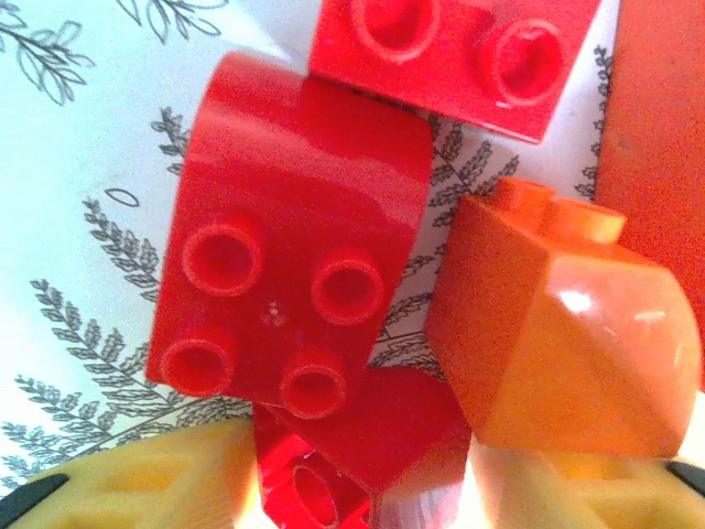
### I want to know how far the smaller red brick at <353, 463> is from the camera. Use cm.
6.9

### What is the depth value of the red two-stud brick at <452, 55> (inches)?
2.0

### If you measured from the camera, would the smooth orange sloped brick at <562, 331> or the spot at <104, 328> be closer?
smooth orange sloped brick at <562, 331>

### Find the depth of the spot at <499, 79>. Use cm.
4.9

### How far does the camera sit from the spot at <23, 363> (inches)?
3.1

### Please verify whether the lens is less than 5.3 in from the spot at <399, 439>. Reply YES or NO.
YES.

